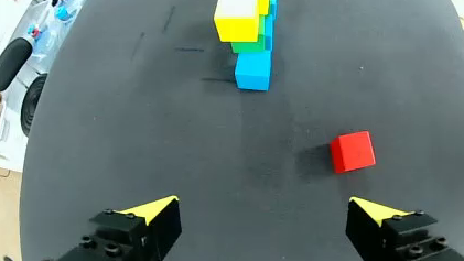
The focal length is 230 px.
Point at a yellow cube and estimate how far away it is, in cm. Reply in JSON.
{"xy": [236, 17], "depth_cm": 15.7}
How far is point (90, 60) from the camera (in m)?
0.255
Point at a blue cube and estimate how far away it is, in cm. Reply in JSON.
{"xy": [254, 67], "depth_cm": 20.8}
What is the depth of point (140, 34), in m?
0.263
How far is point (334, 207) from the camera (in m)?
0.198
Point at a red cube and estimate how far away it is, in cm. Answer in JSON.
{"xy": [352, 150], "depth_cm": 18.6}
